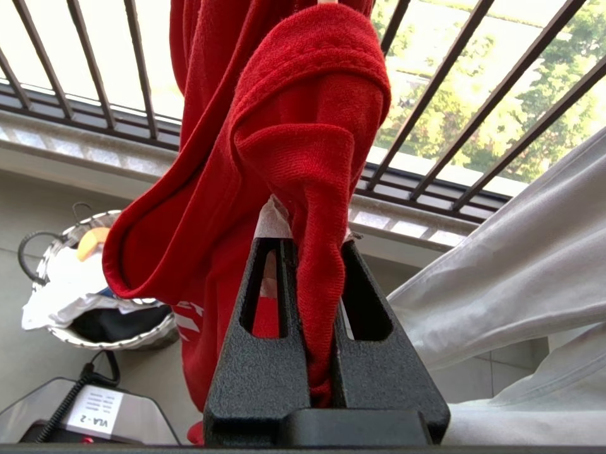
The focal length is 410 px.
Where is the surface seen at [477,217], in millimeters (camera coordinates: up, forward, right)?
(25, 1120, 452)

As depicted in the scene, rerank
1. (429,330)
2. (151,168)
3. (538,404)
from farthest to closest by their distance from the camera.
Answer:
(151,168), (429,330), (538,404)

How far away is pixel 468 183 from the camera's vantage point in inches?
44.25

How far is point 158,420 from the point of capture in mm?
926

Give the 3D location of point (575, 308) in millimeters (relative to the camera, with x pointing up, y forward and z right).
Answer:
(-83, 444, 276)

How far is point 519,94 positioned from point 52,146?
1153 mm

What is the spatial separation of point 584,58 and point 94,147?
1.136m

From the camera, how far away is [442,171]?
1.099 m

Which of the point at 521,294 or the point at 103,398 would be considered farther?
the point at 103,398

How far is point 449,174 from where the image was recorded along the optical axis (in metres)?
1.100

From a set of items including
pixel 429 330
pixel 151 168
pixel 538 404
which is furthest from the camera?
pixel 151 168

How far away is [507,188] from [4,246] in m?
1.513

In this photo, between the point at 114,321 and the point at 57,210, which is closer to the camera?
the point at 114,321

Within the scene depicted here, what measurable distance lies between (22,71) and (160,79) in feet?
1.263

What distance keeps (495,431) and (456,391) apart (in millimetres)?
782

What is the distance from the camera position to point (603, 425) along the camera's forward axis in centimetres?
36.8

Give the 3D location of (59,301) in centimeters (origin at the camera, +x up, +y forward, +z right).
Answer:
(-17.4, 89.8, -56.6)

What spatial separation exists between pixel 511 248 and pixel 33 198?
4.693 feet

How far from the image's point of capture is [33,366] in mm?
1128

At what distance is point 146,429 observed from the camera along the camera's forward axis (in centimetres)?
91.0

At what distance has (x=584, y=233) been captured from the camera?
463 mm

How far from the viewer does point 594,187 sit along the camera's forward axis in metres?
0.445

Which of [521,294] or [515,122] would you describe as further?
[515,122]
